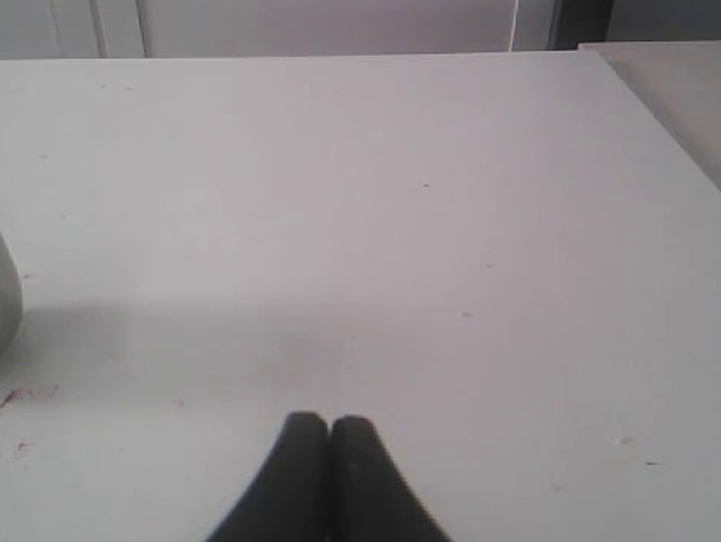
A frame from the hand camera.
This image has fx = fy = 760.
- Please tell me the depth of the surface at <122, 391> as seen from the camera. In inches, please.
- 14.5in
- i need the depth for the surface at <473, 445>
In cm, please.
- 34.0cm
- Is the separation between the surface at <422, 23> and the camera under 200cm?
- yes
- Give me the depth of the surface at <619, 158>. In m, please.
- 0.560m
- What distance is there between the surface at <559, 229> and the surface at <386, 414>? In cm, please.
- 19.5cm
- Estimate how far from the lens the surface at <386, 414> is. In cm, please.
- 35.5cm
